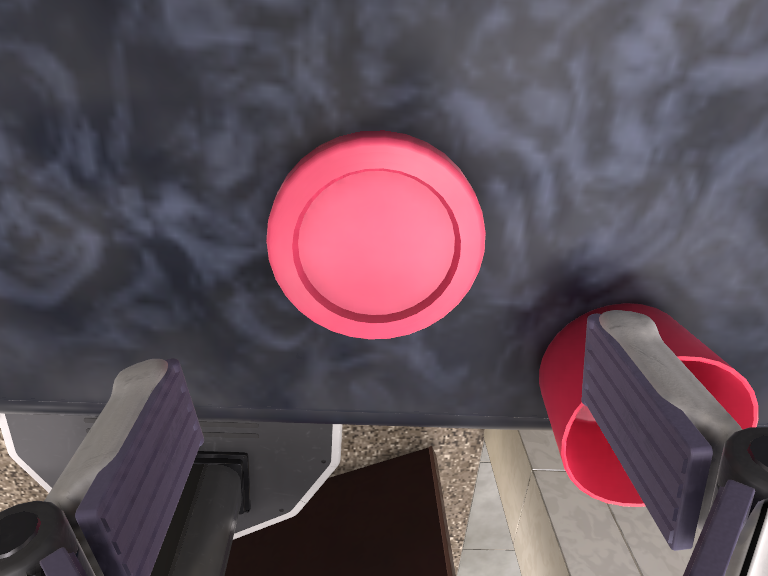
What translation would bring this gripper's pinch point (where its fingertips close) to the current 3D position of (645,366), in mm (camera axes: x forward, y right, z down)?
(-25, 49, -7)

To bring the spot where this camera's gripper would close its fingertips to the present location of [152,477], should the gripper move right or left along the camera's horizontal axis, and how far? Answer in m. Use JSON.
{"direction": "left", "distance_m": 0.046}

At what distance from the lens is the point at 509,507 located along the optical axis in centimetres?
108.1

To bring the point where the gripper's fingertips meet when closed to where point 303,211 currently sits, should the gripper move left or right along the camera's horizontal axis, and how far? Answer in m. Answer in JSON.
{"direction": "left", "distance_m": 0.027}

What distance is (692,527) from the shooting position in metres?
0.099

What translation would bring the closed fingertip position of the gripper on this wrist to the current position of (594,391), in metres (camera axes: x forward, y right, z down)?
(-0.005, 0.046, 0.001)

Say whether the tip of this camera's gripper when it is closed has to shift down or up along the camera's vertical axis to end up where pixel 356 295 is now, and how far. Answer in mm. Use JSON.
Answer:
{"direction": "up", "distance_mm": 19}

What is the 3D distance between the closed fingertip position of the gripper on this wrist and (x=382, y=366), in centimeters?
9.4

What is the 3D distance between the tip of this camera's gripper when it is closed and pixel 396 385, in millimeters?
99

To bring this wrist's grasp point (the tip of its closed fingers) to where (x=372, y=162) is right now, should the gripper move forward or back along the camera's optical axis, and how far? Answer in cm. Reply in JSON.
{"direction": "forward", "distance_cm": 4.3}

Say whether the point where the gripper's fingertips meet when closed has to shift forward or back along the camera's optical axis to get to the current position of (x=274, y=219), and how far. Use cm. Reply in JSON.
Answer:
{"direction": "forward", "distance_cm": 5.2}

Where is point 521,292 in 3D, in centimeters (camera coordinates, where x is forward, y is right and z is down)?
(21.5, 5.1, 0.2)

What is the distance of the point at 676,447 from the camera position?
9.5cm

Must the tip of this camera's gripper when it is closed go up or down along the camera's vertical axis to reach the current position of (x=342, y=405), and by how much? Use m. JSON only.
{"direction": "down", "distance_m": 0.026}

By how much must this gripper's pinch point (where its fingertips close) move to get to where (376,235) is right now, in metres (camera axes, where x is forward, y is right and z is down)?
(0.057, -0.003, -0.039)

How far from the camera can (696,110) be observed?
18.6 cm

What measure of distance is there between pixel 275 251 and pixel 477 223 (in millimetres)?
68

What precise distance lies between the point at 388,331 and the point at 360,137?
69 mm

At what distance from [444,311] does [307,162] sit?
2.77 inches

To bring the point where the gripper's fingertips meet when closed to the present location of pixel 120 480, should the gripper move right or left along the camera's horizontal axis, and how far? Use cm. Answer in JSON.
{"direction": "left", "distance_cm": 4.7}
